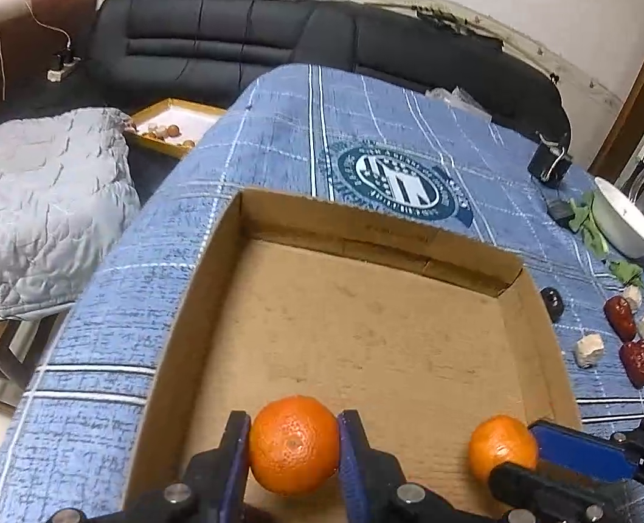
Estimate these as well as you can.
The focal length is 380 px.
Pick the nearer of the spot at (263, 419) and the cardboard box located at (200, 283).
spot at (263, 419)
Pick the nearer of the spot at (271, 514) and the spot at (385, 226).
spot at (271, 514)
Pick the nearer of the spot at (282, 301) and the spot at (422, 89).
spot at (282, 301)
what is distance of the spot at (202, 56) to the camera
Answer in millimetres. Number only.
1076
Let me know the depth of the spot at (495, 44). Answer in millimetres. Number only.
1123
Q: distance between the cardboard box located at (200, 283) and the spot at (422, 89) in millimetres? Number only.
1206
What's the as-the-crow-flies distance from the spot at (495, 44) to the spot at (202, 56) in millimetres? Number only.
1034
